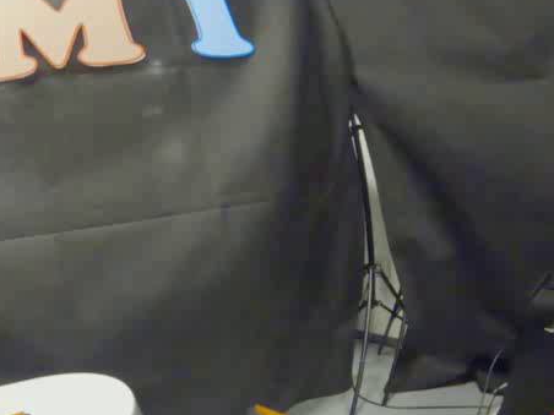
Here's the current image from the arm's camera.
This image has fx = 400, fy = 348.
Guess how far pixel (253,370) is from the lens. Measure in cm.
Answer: Looks like 87.8 cm.
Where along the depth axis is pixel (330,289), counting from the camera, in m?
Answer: Depth: 1.026 m.
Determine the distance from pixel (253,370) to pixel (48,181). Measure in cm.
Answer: Straight line: 67.4 cm.
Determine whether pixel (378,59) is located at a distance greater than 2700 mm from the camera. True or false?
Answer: false
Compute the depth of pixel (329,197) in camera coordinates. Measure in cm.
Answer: Looks like 102.2 cm.
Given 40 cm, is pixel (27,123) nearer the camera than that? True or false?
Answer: false
